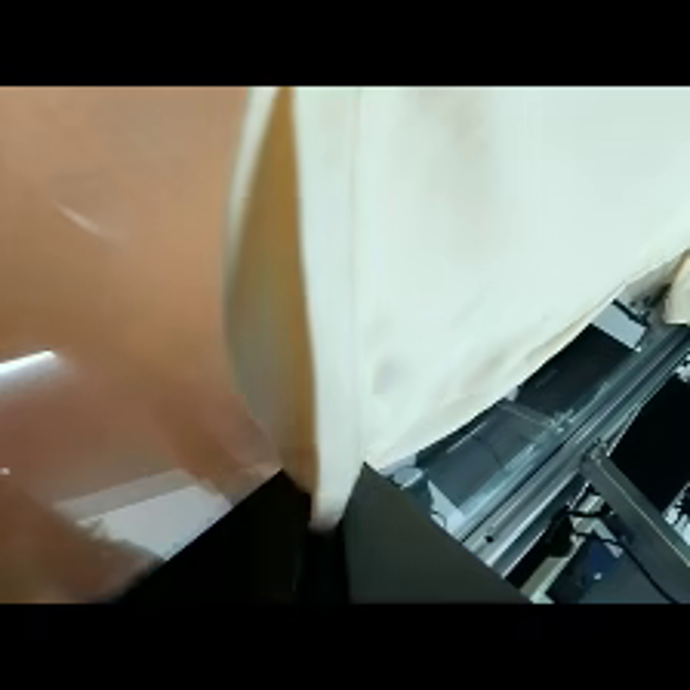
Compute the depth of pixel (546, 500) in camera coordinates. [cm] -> 55.6 centimetres.
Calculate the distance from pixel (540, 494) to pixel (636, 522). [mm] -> 79 millimetres.
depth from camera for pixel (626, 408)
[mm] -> 632 millimetres.
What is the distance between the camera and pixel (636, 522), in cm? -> 55.9 centimetres.
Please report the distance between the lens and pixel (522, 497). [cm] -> 53.2 centimetres.
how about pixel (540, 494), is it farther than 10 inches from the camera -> Yes.
